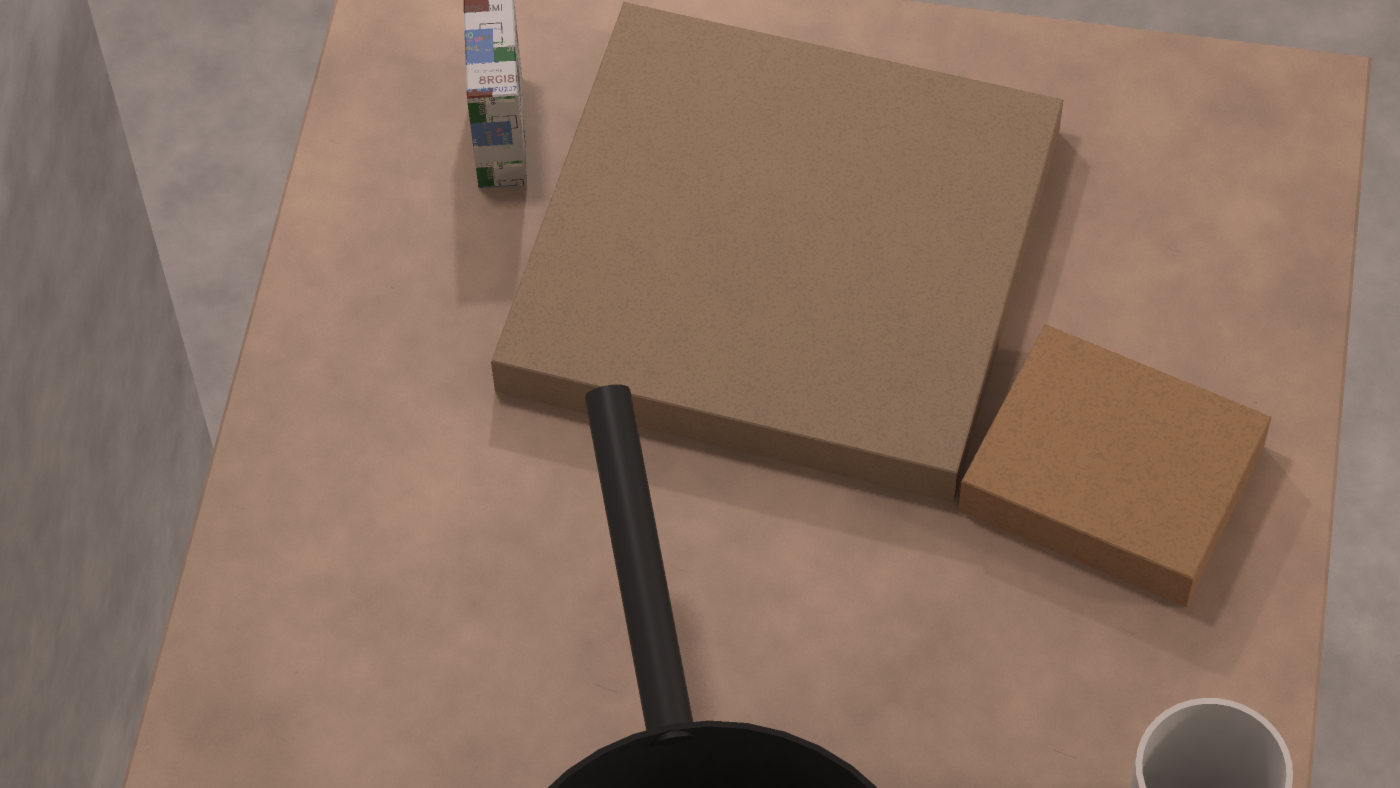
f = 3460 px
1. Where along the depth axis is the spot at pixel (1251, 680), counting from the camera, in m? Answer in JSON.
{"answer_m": 1.70}
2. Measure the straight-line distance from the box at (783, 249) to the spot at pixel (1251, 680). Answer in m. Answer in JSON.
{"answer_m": 0.33}
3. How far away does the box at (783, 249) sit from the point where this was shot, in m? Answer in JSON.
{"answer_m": 1.79}
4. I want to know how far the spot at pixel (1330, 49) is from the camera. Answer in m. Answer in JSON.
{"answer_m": 2.80}
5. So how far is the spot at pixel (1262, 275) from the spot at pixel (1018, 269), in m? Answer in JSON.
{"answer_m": 0.13}
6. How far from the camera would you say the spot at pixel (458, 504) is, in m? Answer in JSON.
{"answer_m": 1.76}
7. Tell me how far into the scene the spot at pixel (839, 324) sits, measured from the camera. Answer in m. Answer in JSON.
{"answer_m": 1.77}
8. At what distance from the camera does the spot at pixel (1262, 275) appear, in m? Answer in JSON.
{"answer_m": 1.82}
